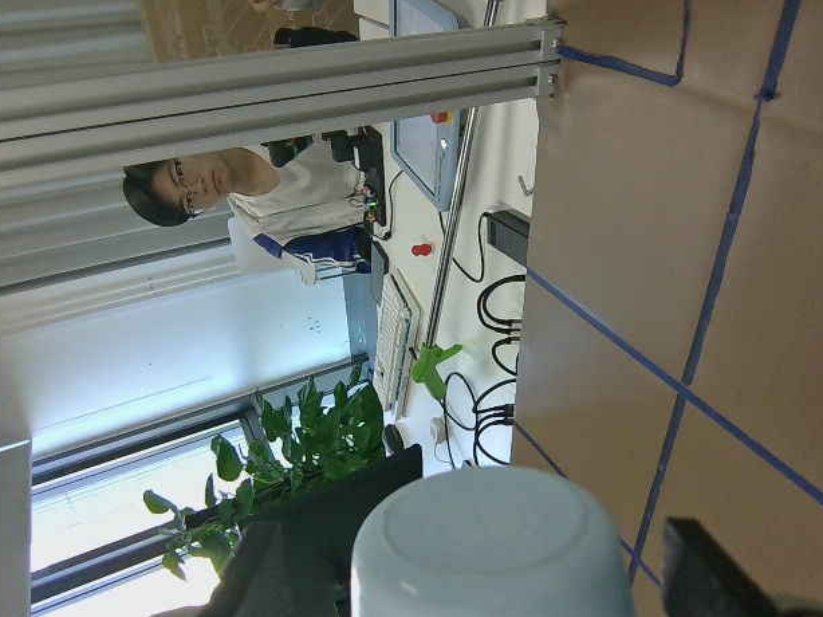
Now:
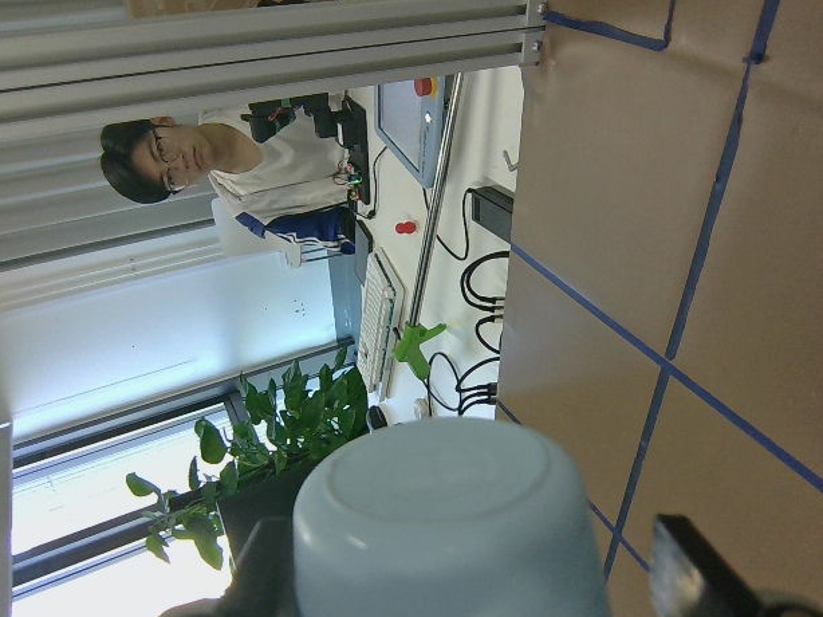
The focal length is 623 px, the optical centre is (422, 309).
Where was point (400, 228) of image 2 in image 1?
[416, 250]
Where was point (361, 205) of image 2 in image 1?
[377, 227]
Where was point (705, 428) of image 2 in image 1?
[723, 453]
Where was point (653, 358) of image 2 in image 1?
[670, 383]
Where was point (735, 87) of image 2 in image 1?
[746, 123]
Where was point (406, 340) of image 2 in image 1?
[423, 360]
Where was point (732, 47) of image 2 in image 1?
[743, 84]
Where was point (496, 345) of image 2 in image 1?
[512, 367]
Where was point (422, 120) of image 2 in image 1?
[438, 145]
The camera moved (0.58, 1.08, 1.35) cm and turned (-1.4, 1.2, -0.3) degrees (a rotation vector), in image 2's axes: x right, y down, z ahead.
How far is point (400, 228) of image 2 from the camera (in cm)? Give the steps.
In image 1: (416, 250)
Lens distortion: small
With the camera's turn undone = (416, 250) rotated by (1.4, -1.2, 0.3) degrees = (403, 235)
Parallax in y = 235 - 228 = 7 px, too small to triangulate
Estimated depth ≈ 110.3 cm
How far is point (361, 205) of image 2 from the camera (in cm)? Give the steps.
In image 1: (377, 227)
Lens distortion: small
With the camera's turn undone = (377, 227) rotated by (1.4, -1.2, 0.3) degrees = (364, 211)
Parallax in y = 211 - 205 = 6 px, too small to triangulate
Estimated depth ≈ 131.5 cm
